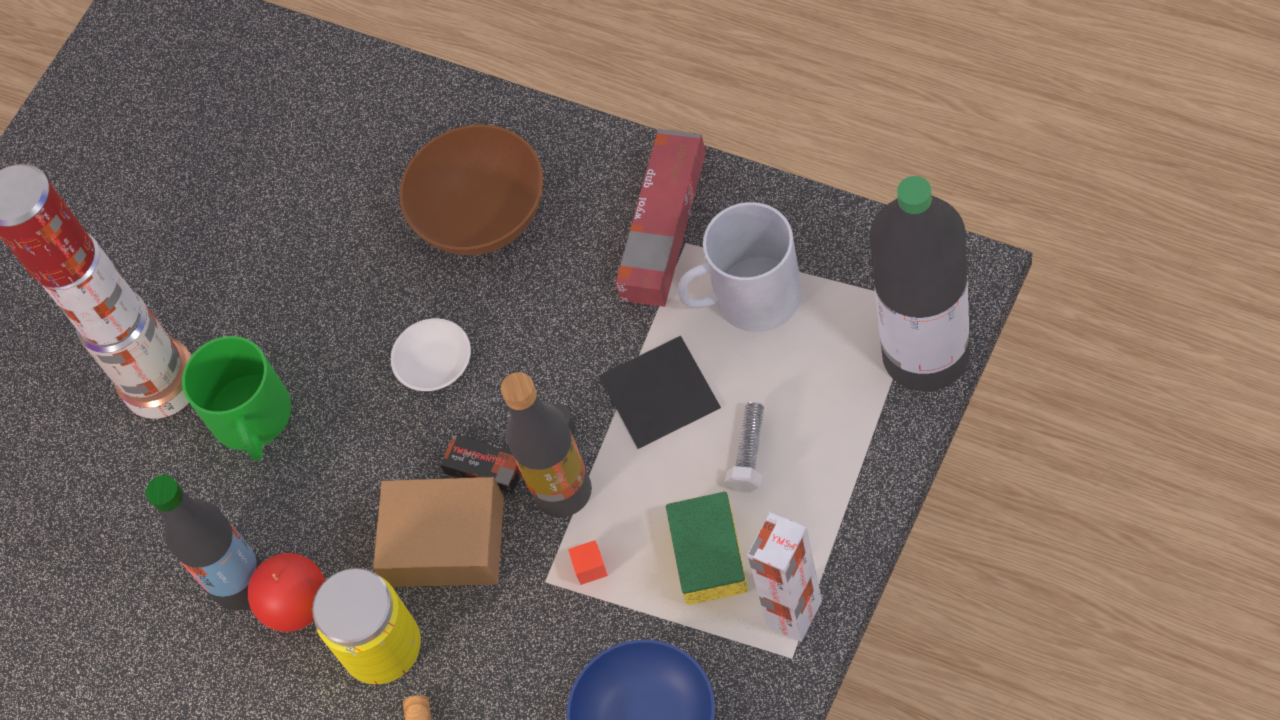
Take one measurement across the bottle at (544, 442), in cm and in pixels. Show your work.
True span ≈ 5.7 cm
Opposite edges: (514, 457), (570, 431)
Span in pixels = √((570 - 514)² + (457 - 431)²) = 62 px
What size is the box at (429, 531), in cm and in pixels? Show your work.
True span ≈ 12.2 cm
Opposite edges: (377, 533), (501, 530)
Span in pixels = √((501 - 377)² + (533 - 530)²) = 124 px
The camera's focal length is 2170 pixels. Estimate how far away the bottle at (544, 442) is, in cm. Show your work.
Distance = focal length · true span / span in pixels = 2170 · 5.7 / 62 = 199.5 cm
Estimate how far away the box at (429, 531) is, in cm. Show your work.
Distance = focal length · true span / span in pixels = 2170 · 12.2 / 124 = 213.5 cm
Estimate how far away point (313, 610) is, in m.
2.03
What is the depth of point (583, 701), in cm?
204.9
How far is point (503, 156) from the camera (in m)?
2.34
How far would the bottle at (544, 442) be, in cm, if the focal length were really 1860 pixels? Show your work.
Distance = focal length · true span / span in pixels = 1860 · 5.7 / 62 = 171.0 cm
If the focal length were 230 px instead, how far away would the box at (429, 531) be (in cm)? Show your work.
Distance = focal length · true span / span in pixels = 230 · 12.2 / 124 = 22.6 cm
